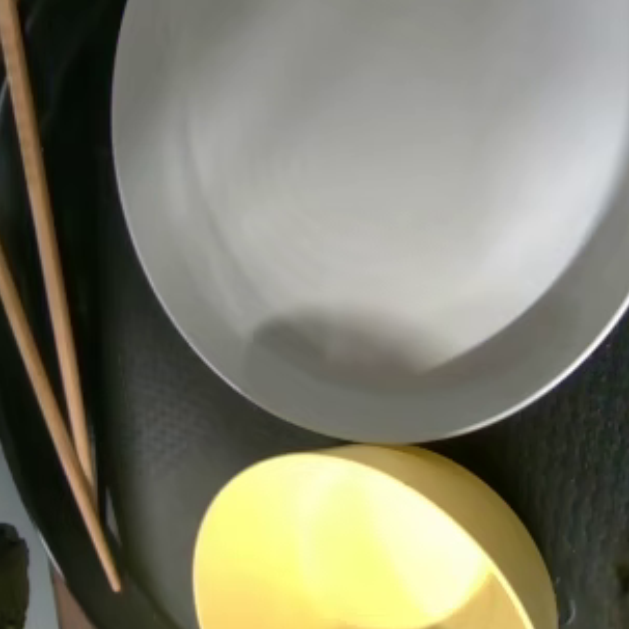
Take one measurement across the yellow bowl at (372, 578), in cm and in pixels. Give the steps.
True size ≈ 11.0 cm
Edges: (194, 568), (544, 568)
Size in pixels = 544 − 194 = 350 px
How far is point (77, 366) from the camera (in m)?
0.315
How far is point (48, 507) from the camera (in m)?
0.327
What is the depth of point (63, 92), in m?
0.280
